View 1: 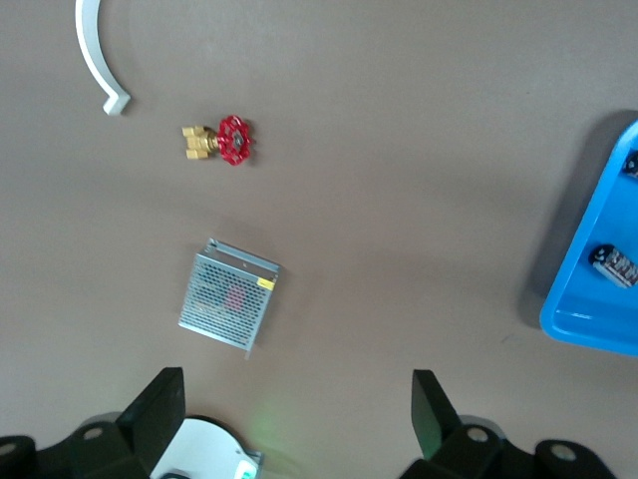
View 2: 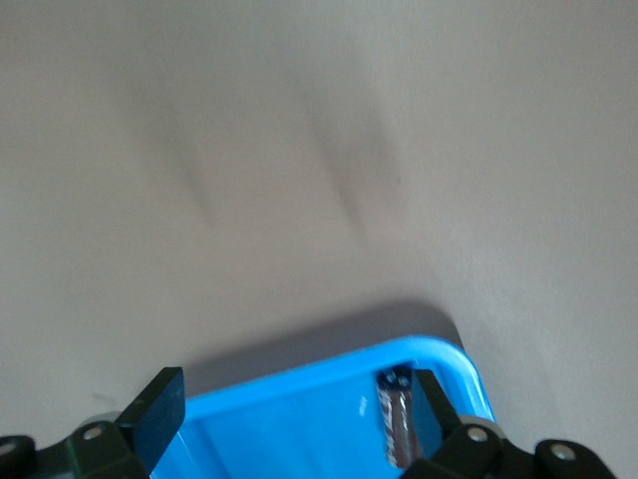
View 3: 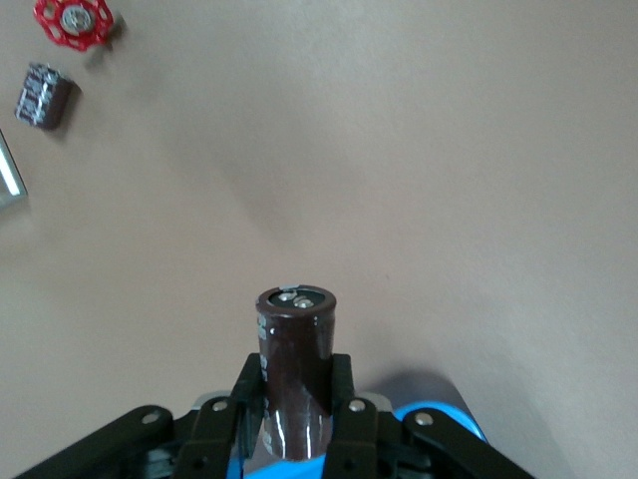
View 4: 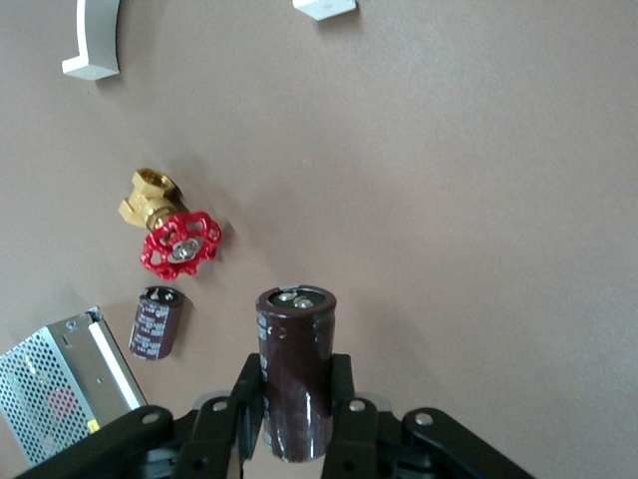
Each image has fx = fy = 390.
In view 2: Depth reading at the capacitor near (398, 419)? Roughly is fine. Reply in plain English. Approximately 248 mm.
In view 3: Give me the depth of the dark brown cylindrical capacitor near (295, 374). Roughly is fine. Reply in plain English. It's roughly 137 mm from the lens.
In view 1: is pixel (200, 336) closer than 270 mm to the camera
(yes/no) no
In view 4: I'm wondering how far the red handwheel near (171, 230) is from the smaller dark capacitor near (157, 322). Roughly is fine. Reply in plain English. ~79 mm
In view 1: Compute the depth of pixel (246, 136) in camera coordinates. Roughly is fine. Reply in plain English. Its depth is about 425 mm.
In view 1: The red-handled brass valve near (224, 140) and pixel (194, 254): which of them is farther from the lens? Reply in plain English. I'd go with pixel (194, 254).
